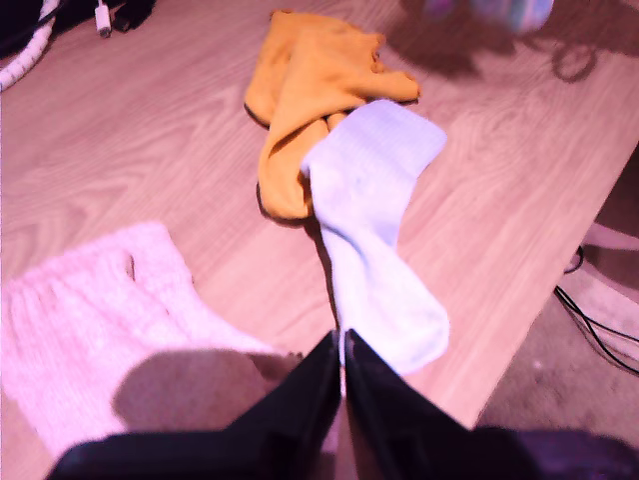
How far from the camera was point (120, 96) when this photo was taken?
0.36m

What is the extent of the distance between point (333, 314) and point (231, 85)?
0.22 metres

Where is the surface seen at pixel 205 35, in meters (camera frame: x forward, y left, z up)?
(0.406, 0.108, 0.188)

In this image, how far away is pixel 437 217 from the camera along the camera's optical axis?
32.5cm

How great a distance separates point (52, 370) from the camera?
228 mm

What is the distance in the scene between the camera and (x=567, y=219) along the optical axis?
33.3 centimetres

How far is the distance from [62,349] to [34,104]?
0.22m

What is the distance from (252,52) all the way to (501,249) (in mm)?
269

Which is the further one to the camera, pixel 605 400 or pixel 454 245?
pixel 605 400

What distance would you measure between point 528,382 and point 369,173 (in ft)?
3.27

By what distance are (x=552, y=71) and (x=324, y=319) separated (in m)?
0.33

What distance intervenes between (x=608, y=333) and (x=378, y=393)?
131.4 cm

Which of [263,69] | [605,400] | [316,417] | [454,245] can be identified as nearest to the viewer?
[316,417]

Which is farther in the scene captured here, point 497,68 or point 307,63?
point 497,68

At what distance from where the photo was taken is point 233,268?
29.2 cm

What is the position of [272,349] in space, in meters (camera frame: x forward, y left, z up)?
(0.260, 0.031, -0.060)

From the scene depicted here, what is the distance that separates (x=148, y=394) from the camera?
22.0 centimetres

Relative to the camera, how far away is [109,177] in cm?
32.0

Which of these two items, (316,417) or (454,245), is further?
(454,245)

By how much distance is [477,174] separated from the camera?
1.143 ft

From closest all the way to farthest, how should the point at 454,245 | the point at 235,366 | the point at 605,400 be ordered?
the point at 235,366 → the point at 454,245 → the point at 605,400

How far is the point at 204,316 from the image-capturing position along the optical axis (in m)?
0.26

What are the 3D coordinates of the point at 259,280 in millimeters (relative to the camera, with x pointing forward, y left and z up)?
(289, 43, -22)
